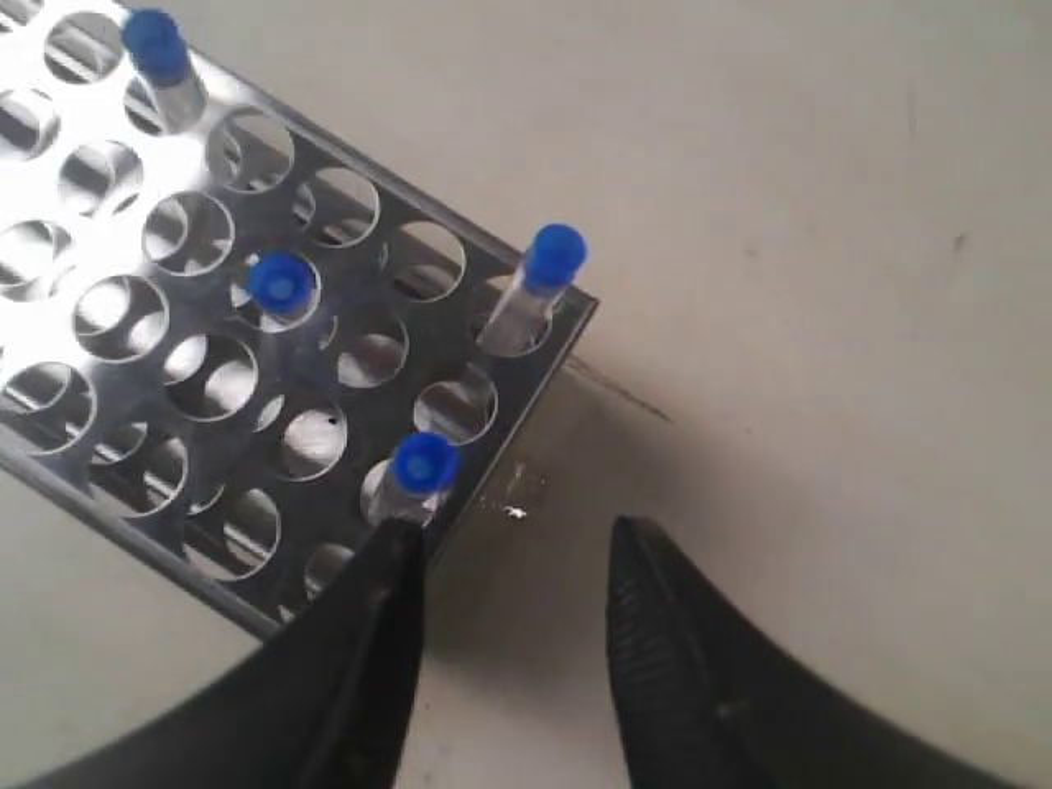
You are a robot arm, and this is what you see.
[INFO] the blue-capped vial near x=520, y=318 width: 1.1 cm
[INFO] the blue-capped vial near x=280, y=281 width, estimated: 1.3 cm
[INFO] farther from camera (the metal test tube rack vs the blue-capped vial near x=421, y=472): the metal test tube rack
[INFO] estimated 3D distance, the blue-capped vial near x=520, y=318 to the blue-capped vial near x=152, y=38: 9.9 cm
